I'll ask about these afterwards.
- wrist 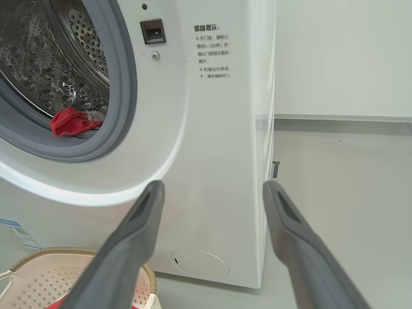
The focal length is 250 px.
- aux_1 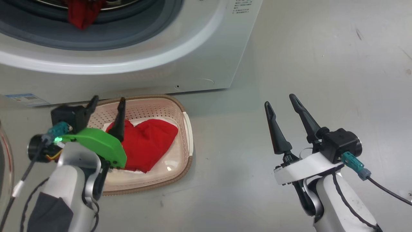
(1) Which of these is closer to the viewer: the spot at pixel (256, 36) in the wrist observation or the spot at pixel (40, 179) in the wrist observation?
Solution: spot at pixel (256, 36) in the wrist observation
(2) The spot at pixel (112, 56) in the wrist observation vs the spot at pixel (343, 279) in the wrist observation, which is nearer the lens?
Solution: spot at pixel (343, 279) in the wrist observation
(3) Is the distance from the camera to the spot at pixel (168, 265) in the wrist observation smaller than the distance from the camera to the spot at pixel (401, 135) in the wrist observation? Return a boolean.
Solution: True
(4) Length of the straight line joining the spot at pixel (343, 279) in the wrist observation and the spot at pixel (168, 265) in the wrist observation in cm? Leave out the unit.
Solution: 42.7
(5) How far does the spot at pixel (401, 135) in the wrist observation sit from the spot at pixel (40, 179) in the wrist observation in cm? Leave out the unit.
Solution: 96.9
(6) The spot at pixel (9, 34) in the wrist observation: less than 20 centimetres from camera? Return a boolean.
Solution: False
